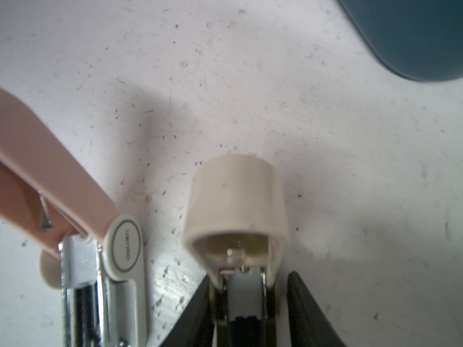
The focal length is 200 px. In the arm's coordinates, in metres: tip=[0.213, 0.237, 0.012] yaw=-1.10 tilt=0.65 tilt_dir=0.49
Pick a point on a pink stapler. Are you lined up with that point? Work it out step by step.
Pink stapler: at (36, 168)
Spot straight below the gripper: (251, 281)
Offset right in the image: about -0.060 m
Offset up in the image: about 0.044 m
Image right, in the arm's axes = (cos(yaw), sin(yaw)) = (cos(-1.10), sin(-1.10)) = (0.454, -0.891)
Image up, in the arm's axes = (-sin(yaw), cos(yaw)) = (0.891, 0.454)
Move = offset right * image right + offset up * image up = -0.060 * (0.454, -0.891) + 0.044 * (0.891, 0.454) = (0.012, 0.073) m
New position = tip + move = (0.213, 0.237) + (0.012, 0.073) = (0.225, 0.310) m
Length of the move = sqrt(0.012^2 + 0.073^2) = 0.074 m
Lined up (within 0.02 m)? 0.074 >= 0.02, so no
